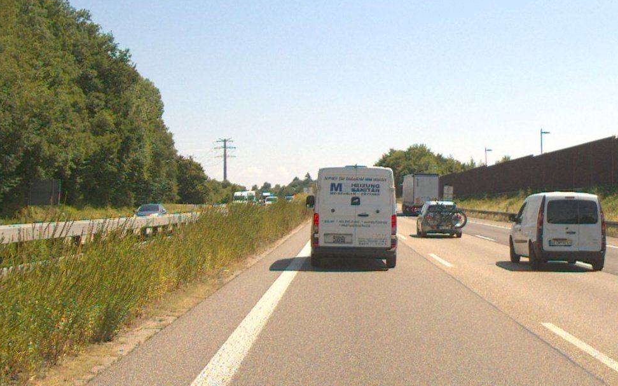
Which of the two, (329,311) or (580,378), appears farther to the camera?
(329,311)

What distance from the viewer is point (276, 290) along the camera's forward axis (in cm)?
1751

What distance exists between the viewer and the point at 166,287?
1649 centimetres

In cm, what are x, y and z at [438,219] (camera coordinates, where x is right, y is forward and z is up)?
(553, 4354, -105)

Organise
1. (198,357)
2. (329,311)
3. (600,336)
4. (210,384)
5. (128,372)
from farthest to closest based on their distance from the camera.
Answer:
(329,311), (600,336), (198,357), (128,372), (210,384)

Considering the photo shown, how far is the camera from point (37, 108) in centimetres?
7154

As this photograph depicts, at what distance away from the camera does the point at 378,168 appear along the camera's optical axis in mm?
22260

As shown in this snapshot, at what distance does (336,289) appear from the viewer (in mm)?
17815

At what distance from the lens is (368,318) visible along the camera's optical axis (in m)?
13.4

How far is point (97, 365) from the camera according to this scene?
9.94 m

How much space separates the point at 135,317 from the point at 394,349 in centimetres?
391

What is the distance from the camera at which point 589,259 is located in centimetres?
2362

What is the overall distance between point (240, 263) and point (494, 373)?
16.5m

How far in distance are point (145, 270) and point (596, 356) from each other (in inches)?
235

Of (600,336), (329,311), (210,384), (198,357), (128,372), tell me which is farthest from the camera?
(329,311)

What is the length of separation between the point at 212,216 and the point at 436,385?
16.4 m

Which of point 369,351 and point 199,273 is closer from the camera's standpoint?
point 369,351

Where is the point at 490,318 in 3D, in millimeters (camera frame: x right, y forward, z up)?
(2417, 13545, -1597)

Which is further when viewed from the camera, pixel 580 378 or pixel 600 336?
pixel 600 336

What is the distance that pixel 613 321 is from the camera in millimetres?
13402

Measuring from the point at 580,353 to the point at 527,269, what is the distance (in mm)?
13179

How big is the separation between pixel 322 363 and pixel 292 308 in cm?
509

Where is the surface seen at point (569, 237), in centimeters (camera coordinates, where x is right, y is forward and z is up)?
(592, 2305, -97)
